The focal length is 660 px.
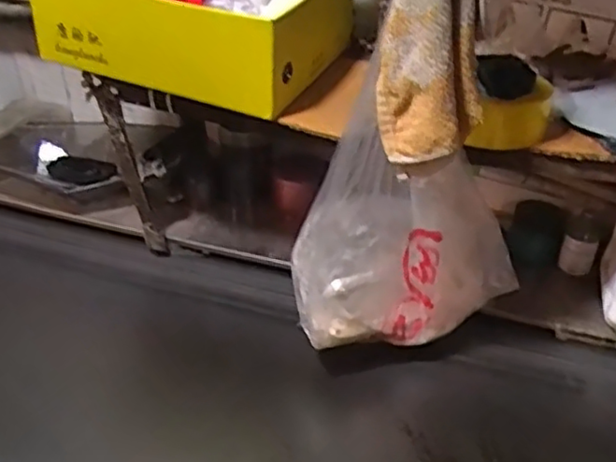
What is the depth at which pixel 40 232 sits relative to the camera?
1087 millimetres

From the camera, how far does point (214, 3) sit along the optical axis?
35.56 inches

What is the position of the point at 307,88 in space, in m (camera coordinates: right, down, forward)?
(-0.001, -0.185, 0.863)

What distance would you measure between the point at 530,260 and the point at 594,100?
30.6 centimetres

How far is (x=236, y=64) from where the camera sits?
1.038 m

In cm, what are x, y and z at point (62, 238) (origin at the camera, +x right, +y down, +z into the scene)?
(-39.0, 1.1, 107.5)

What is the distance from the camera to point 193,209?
3.578ft

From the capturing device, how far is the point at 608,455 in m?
0.712

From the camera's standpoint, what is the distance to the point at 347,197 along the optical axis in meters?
0.730

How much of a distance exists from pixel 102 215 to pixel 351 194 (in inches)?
20.70

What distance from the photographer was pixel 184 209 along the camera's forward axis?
3.544ft

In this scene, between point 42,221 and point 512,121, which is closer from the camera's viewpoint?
point 512,121

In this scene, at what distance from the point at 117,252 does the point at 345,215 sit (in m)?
0.463

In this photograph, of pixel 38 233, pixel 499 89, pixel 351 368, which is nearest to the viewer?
pixel 499 89

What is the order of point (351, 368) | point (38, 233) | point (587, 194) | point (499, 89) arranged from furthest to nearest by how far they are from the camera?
point (38, 233) → point (587, 194) → point (351, 368) → point (499, 89)

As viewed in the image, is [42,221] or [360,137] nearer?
[360,137]

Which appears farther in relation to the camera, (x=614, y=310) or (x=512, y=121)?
(x=614, y=310)

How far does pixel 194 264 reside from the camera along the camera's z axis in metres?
1.017

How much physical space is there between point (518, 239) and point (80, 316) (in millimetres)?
691

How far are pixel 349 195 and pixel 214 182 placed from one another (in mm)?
414

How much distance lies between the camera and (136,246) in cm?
104.1

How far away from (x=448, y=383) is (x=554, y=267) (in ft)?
0.990

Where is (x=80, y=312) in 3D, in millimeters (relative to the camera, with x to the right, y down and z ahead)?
(-353, 127, 1052)
